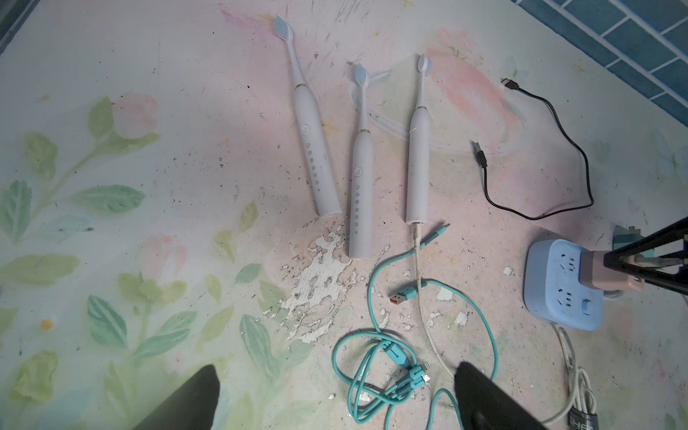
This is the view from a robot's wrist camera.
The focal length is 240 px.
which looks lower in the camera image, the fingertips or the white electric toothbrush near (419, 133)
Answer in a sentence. The fingertips are lower in the camera image.
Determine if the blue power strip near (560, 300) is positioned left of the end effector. no
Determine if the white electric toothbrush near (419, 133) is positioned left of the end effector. no
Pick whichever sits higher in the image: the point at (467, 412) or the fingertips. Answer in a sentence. In the image, the fingertips appear higher than the point at (467, 412).
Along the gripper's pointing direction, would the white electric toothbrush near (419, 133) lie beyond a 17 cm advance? yes
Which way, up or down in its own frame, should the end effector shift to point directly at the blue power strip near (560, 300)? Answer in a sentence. For pointing at the blue power strip near (560, 300), the required vertical shift in the gripper's frame is down.
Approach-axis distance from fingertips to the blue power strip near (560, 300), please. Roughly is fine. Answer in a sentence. Ignoring sideways offset, the blue power strip near (560, 300) is ahead of the fingertips along the gripper's pointing direction by 16 cm.
